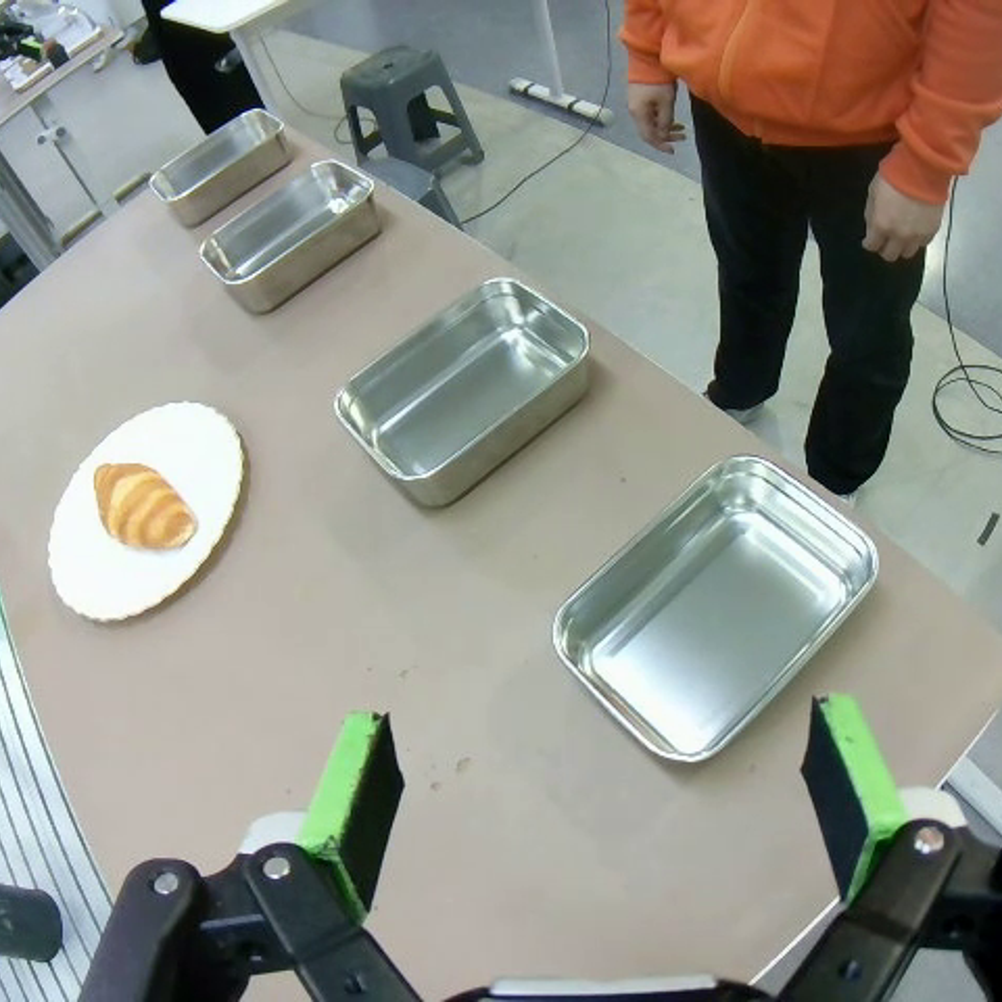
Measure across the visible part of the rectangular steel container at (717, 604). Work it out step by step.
Real size ≈ 18.5 cm
Edges: (609, 711), (820, 500)
Apparent size = sqrt((820 - 609)^2 + (711 - 500)^2) = 298 px
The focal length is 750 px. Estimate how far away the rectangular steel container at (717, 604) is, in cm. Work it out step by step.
Distance = focal length * real size / apparent size = 750 * 18.5 / 298 = 46.6 cm
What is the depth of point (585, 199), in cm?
210.7
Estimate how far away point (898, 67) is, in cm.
61.1
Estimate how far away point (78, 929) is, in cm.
56.3
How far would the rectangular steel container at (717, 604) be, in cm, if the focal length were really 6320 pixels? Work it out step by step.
Distance = focal length * real size / apparent size = 6320 * 18.5 / 298 = 392.3 cm
